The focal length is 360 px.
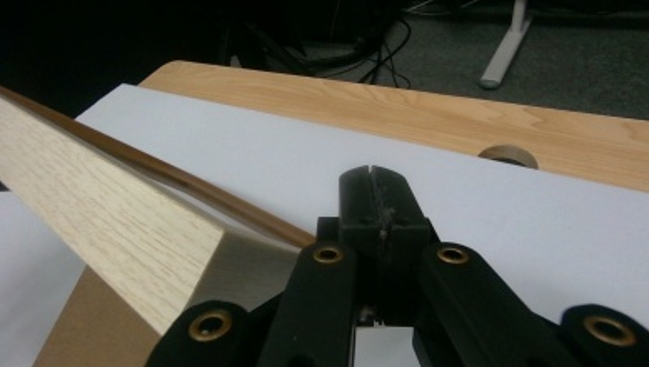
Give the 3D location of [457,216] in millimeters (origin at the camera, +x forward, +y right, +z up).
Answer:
(268, 100, -24)

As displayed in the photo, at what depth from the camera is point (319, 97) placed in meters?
0.443

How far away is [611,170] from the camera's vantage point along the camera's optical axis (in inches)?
11.19

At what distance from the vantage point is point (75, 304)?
174mm

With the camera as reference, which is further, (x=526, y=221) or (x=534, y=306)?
(x=526, y=221)

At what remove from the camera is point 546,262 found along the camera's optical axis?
0.754ft

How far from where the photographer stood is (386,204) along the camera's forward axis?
0.285ft

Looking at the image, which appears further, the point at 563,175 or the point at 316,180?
the point at 316,180

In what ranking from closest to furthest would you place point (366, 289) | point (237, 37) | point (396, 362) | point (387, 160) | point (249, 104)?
point (366, 289)
point (396, 362)
point (387, 160)
point (249, 104)
point (237, 37)

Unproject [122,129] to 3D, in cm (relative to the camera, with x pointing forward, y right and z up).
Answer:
(46.4, -25.6, 6.9)

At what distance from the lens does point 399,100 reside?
0.404m

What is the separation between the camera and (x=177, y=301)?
0.085m

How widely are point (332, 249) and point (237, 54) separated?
1617 millimetres

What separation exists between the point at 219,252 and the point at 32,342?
30.3 cm

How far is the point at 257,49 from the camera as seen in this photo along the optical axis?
1561 millimetres

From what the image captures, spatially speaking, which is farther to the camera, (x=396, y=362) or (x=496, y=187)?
(x=496, y=187)

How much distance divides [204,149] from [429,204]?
24.8 cm

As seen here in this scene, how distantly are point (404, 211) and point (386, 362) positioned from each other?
165mm

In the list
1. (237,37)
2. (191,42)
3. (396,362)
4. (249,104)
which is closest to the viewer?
(396,362)

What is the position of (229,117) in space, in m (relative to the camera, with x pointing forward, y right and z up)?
(0.427, -0.111, 0.077)

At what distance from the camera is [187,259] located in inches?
3.43

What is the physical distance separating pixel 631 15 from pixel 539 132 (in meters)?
1.558

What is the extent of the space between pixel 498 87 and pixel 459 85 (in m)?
0.133
